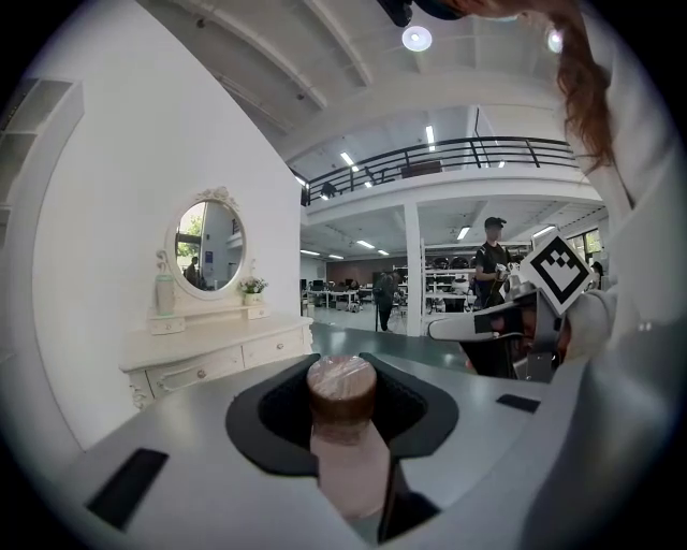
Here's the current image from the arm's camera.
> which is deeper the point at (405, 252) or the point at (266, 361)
the point at (405, 252)
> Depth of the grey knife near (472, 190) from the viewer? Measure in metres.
I can't answer that: there isn't a grey knife in the photo.
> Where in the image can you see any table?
(204, 349)
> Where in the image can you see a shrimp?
I can't answer that: there isn't a shrimp in the photo.
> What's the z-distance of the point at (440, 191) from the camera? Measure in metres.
2.42 meters
